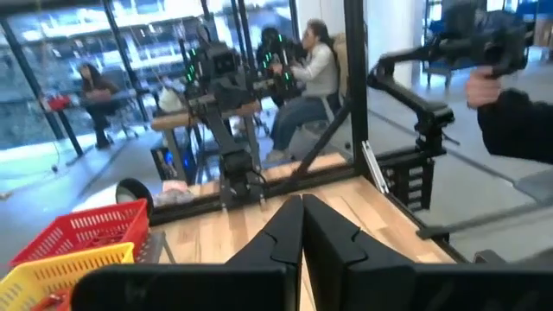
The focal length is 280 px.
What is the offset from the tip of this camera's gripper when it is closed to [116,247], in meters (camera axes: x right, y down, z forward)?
(-0.217, 0.095, 0.244)

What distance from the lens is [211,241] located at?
670mm

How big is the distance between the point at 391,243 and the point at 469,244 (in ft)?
4.541

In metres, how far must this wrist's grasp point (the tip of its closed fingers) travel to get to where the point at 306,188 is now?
0.715

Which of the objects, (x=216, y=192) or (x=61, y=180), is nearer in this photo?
(x=216, y=192)

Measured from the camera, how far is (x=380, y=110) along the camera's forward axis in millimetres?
3913

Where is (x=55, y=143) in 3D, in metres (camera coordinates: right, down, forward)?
(-3.135, -0.204, 3.894)

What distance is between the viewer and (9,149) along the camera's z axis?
3.864 meters

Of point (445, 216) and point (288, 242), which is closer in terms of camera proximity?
point (288, 242)

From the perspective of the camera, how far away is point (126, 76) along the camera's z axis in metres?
3.773

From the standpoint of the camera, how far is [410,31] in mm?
3839

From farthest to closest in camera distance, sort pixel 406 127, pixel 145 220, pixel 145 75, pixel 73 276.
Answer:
1. pixel 145 75
2. pixel 406 127
3. pixel 145 220
4. pixel 73 276

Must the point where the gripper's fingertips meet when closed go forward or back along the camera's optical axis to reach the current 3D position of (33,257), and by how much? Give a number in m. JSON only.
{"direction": "forward", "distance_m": 0.281}

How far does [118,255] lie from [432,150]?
2.829ft

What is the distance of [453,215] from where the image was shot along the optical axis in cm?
185.2

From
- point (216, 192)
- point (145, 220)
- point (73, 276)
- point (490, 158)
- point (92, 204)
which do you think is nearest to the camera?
point (73, 276)

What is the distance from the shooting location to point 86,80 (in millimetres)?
3689

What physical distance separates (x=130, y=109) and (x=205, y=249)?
3.821 m

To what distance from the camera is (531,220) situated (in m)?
1.694

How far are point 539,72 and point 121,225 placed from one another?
5716mm

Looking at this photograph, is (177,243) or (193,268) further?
(177,243)

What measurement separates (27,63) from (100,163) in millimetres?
1582

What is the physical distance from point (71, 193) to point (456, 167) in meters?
3.892

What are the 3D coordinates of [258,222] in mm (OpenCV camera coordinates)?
(-50, 163, 710)

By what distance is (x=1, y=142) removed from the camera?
3834 mm

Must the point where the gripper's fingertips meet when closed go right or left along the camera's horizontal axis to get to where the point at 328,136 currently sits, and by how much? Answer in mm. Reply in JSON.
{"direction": "right", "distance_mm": 128}

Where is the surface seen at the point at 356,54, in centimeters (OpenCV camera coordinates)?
(19.5, -25.8, 69.6)
